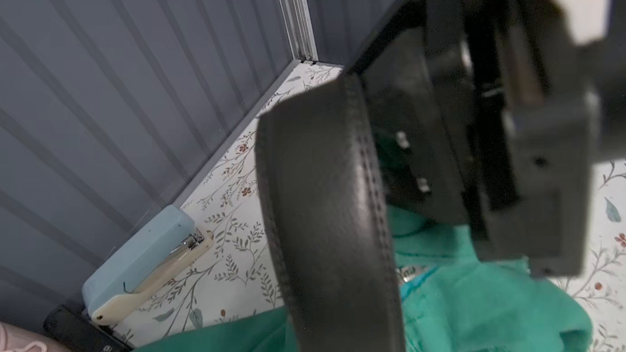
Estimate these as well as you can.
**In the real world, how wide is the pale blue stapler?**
64 millimetres.

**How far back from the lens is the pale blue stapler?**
363 millimetres.

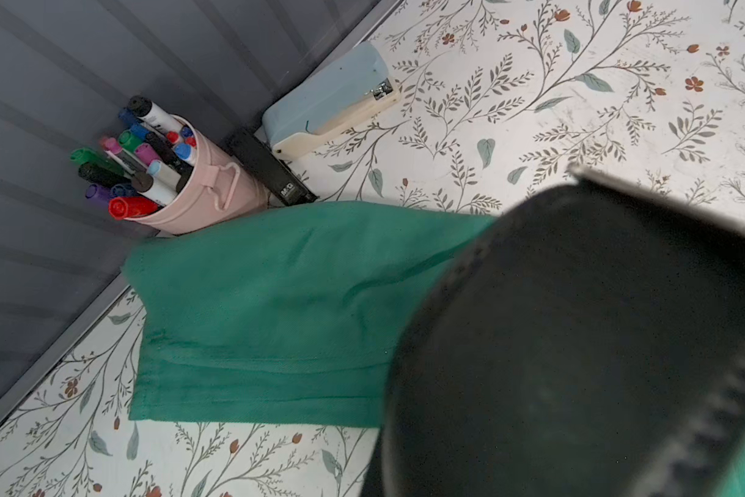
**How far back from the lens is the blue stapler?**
418 millimetres.

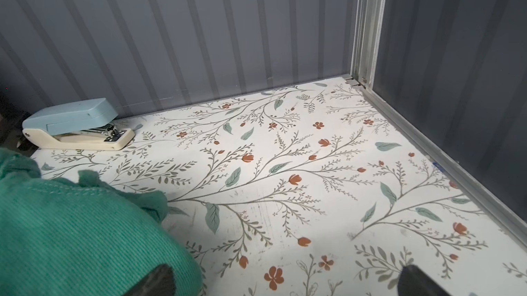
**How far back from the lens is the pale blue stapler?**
330 millimetres.

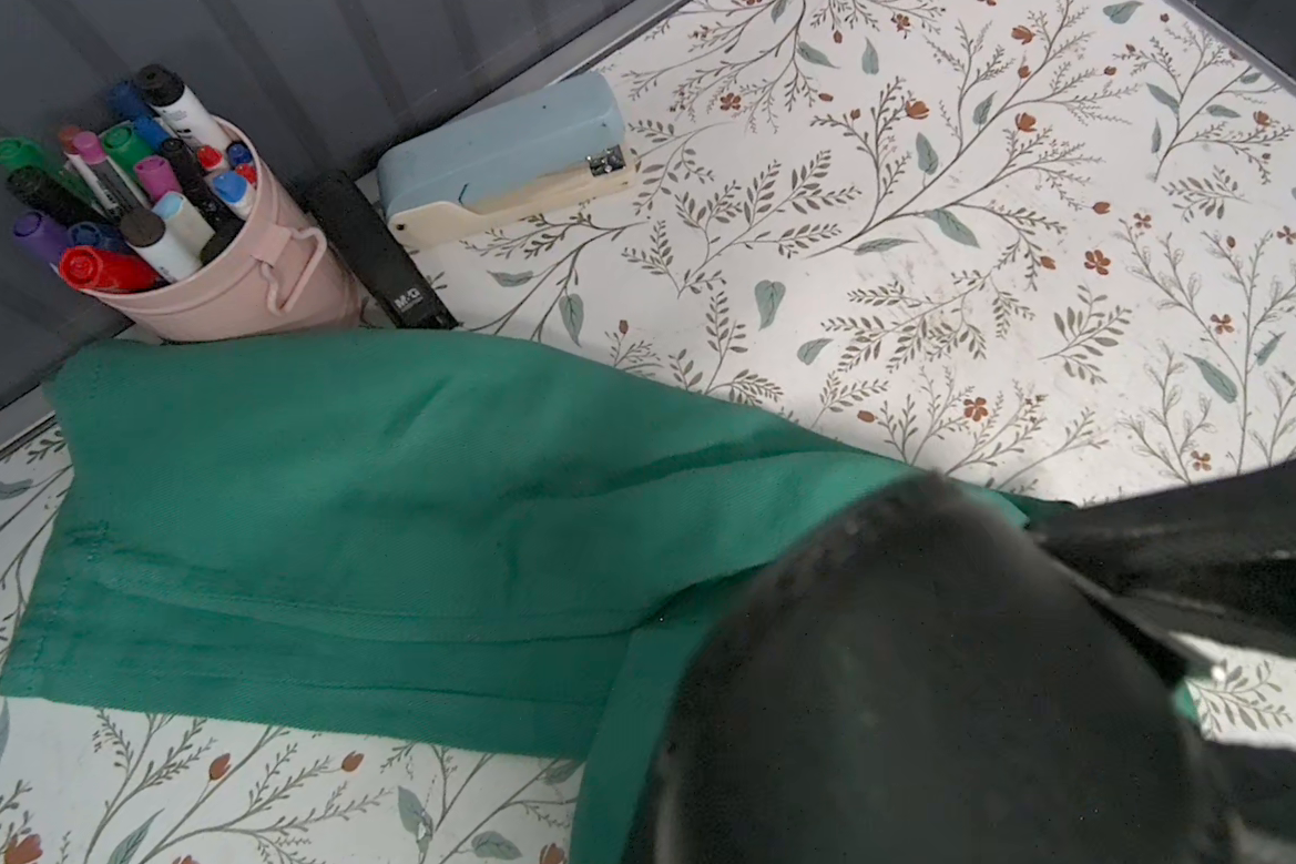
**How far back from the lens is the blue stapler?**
428 millimetres.

